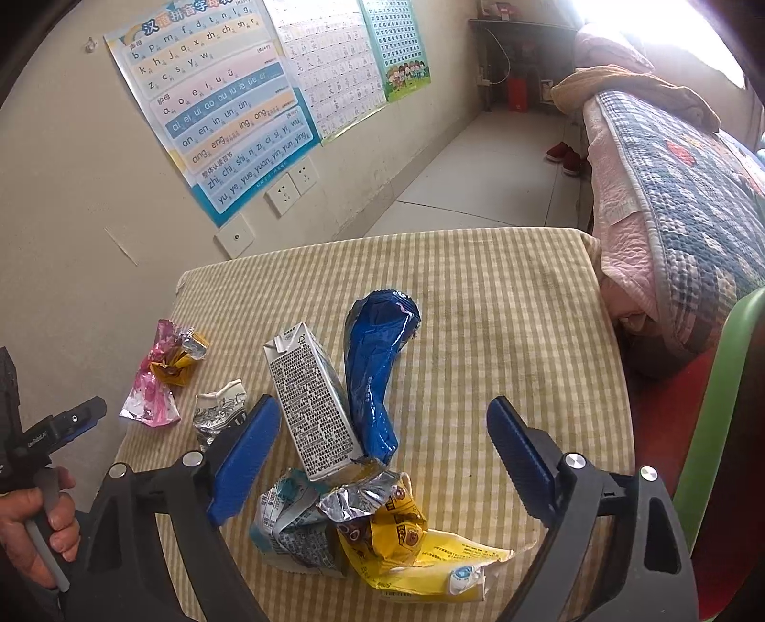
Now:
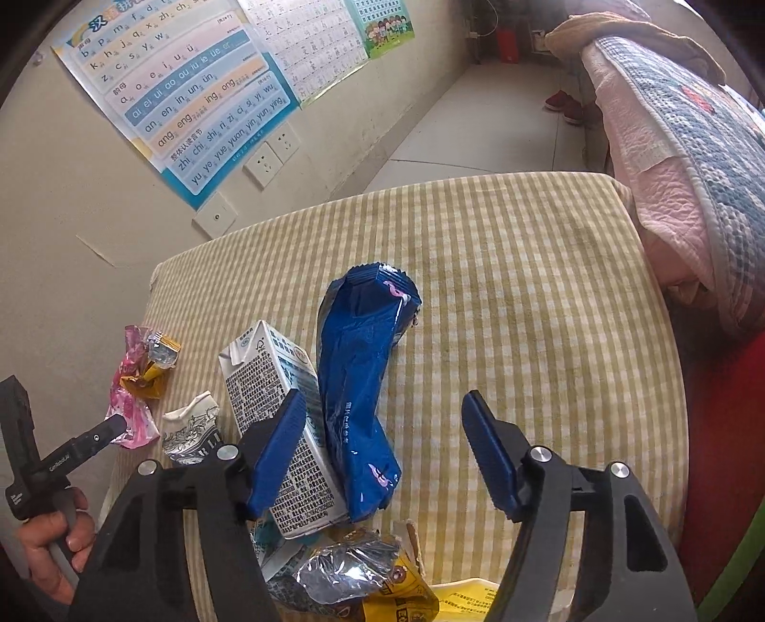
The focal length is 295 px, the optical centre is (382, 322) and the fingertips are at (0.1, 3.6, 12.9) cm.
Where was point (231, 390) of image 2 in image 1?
[274, 370]
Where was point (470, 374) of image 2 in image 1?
[453, 375]
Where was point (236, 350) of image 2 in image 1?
[280, 342]
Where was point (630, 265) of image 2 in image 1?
[585, 302]
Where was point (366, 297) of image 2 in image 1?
[382, 312]
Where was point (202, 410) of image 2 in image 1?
[232, 394]
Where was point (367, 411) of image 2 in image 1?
[383, 385]
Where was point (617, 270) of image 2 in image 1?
[573, 305]
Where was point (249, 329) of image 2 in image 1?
[289, 329]
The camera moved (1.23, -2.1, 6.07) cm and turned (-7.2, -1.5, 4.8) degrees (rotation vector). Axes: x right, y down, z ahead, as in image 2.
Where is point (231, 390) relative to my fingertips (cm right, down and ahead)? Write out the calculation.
In image 1: (274, 370)
Lens distortion: too large to triangulate
Depth ≈ 13.9 cm
Right of the camera ≈ -8.1 cm
Down from the camera ≈ 3.6 cm
Offset = (right, down, depth) - fingertips = (-8.1, 3.6, 13.9) - (0.1, 3.6, 12.9) = (-8.2, 0.0, 1.0) cm
Would the fingertips close on that exact spot? no
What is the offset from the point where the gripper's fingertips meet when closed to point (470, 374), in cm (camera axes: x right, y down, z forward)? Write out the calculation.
In image 1: (453, 375)
Lens distortion: small
Without the rotation = (453, 375) rotated by (7.2, 1.5, -4.8) degrees = (463, 331)
Parallax in y = 331 - 374 = -43 px
Pixels from centre = 331 - 322 = 9 px
Depth = (focal length × move down - pixels from centre × move ahead) / parallax = (295 × (-2.1) - 9 × 6.07) / (-43) = (-619.5 - 54.63) / (-43) = -674.13 / (-43) = 15.7 cm
Right of the camera ≈ 4.9 cm
Down from the camera ≈ 2.9 cm
Offset = (right, down, depth) - fingertips = (4.9, 2.9, 15.7) - (0.1, 3.6, 12.9) = (4.8, -0.7, 2.8) cm
Would the fingertips close on that exact spot? no
